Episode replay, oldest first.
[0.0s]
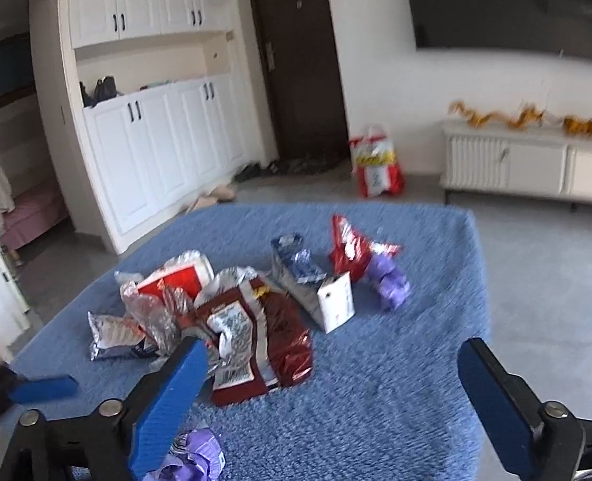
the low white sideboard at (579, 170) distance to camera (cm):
104.3
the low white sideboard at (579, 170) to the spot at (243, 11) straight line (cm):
274.5
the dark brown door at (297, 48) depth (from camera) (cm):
240.7
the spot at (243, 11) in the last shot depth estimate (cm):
230.7
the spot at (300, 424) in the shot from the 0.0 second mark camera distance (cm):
22.2
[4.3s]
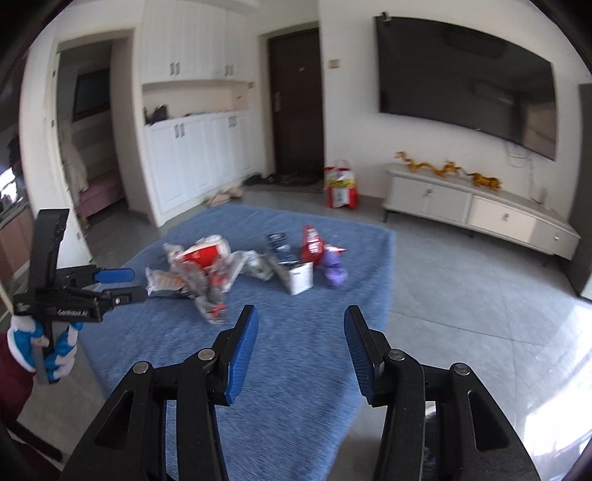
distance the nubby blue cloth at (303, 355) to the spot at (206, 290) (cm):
19.2
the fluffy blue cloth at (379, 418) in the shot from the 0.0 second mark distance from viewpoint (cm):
21.2
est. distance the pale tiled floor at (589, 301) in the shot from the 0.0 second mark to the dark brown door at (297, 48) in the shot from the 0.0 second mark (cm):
265.6
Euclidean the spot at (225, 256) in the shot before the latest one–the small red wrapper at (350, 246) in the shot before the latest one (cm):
21.7
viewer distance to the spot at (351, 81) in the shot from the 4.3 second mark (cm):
142.2
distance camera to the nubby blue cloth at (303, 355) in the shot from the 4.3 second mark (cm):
27.9
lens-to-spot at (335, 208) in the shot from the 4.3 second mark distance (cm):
185.0
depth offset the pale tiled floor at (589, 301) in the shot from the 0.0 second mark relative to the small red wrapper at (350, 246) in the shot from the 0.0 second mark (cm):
36.4
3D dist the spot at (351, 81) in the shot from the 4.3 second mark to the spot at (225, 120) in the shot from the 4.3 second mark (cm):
143.8
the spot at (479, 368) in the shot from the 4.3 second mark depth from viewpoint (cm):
58.6
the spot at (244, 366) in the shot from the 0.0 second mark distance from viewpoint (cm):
25.7
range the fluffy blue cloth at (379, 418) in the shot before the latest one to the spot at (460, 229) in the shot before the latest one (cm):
29.8
